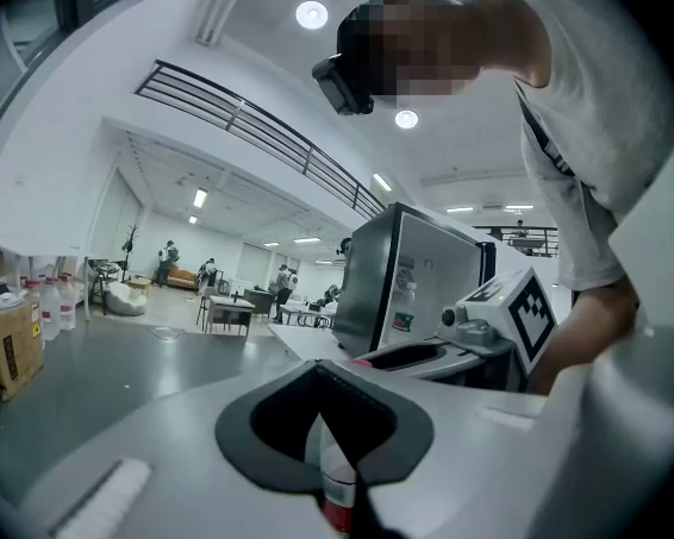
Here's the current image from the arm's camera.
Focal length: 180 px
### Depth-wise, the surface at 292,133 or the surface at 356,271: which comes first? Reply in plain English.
The surface at 356,271, by the look of it.

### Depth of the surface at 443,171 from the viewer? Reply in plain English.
Somewhere near 18.4 feet.

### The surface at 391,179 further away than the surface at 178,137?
yes

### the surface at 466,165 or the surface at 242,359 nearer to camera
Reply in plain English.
It's the surface at 242,359.

